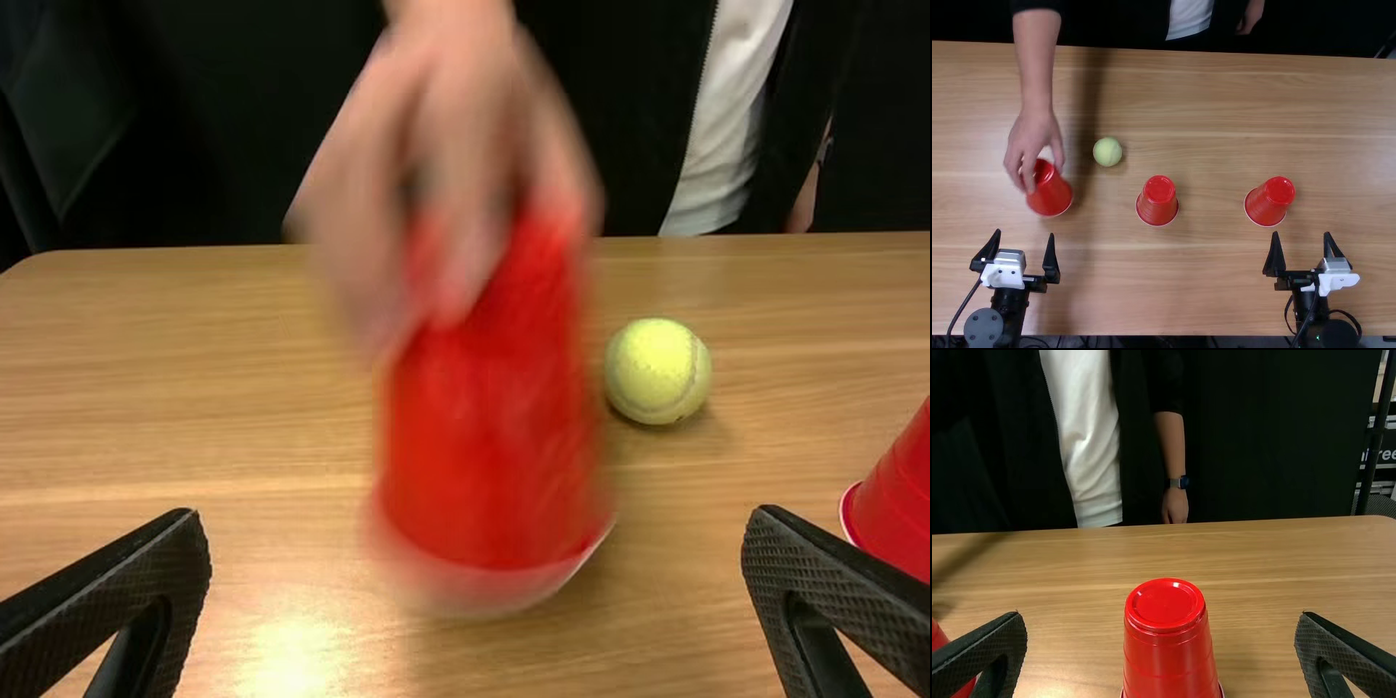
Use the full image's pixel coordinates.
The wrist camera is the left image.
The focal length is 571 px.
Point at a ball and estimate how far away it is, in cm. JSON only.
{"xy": [657, 371], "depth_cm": 31.4}
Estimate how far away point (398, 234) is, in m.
0.18
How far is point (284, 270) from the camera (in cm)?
53.8
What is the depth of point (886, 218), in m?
0.68
